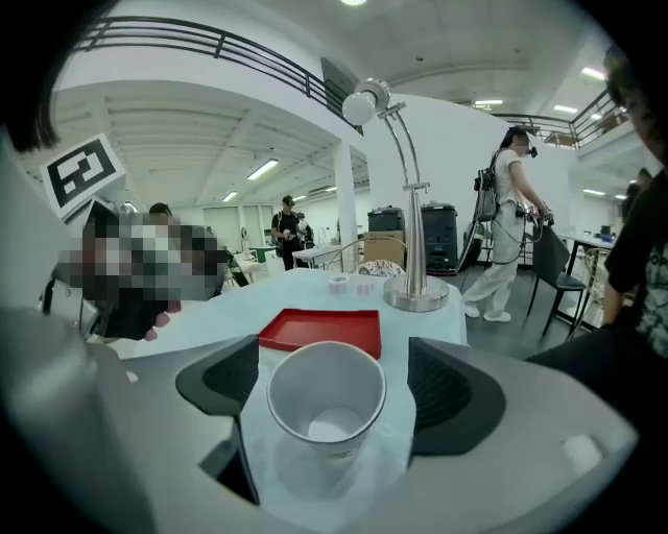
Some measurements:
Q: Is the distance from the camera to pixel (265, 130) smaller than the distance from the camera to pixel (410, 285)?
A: nope
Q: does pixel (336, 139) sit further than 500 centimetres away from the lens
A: nope
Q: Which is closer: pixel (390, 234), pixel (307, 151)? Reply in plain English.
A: Of pixel (390, 234) and pixel (307, 151), the lower depth value goes to pixel (390, 234).
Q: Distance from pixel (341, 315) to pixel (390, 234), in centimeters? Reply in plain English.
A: In the real scene, pixel (390, 234) and pixel (341, 315) are separated by 214 centimetres, point to point.
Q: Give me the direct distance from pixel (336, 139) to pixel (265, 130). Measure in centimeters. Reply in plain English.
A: Pixel (336, 139) and pixel (265, 130) are 118 centimetres apart.
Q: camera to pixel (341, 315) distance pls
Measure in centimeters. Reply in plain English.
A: Looking through the camera, pixel (341, 315) is about 29 centimetres away.
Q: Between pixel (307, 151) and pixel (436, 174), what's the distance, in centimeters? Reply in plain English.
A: Pixel (307, 151) and pixel (436, 174) sit about 263 centimetres from each other.
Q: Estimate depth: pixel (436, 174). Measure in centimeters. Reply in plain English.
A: Looking through the camera, pixel (436, 174) is about 219 centimetres away.
